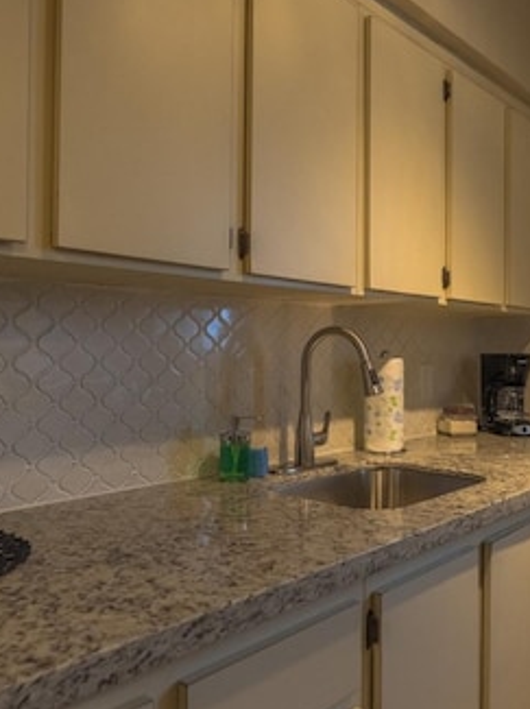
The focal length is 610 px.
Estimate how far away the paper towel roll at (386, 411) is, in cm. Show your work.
Endpoints: (384, 359), (384, 454)
Physical size ≈ 29.2 cm
Apparent size = 454 − 359 = 95 px
Distance = focal length × physical size ÷ apparent size = 610 × 29.2 ÷ 95 = 187.5 cm
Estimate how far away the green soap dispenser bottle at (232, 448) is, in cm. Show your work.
Endpoints: (235, 415), (233, 481)
Physical size ≈ 16.2 cm
Apparent size = √((235 − 233)² + (481 − 415)²) = 66 px
Distance = focal length × physical size ÷ apparent size = 610 × 16.2 ÷ 66 = 149.7 cm
